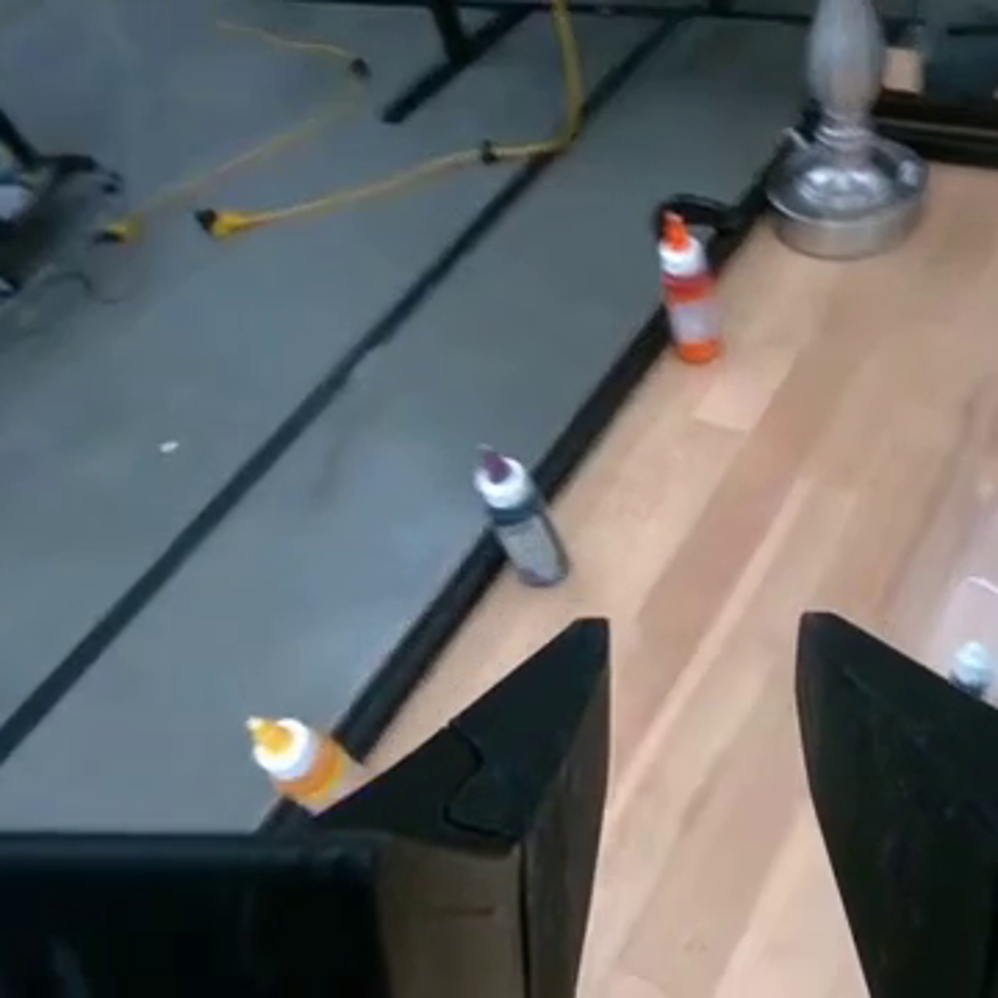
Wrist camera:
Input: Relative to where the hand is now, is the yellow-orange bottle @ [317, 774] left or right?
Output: left
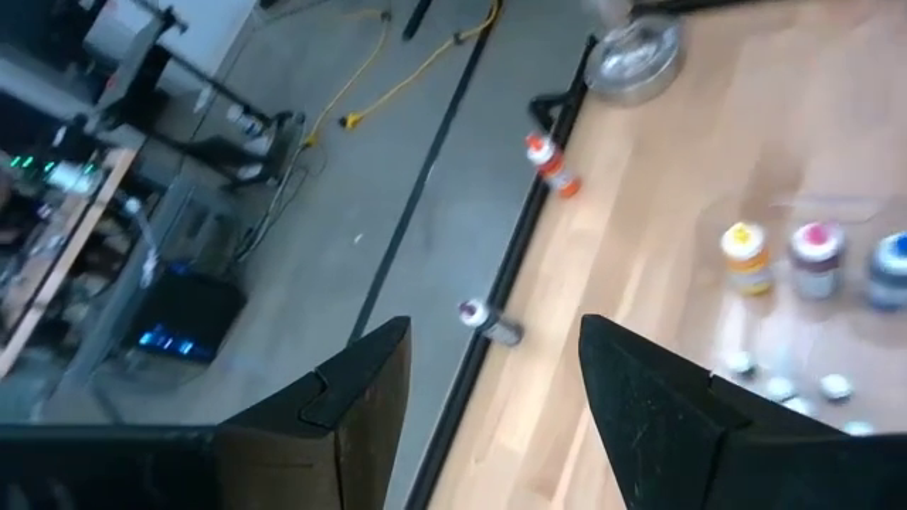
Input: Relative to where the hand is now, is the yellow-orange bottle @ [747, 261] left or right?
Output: right
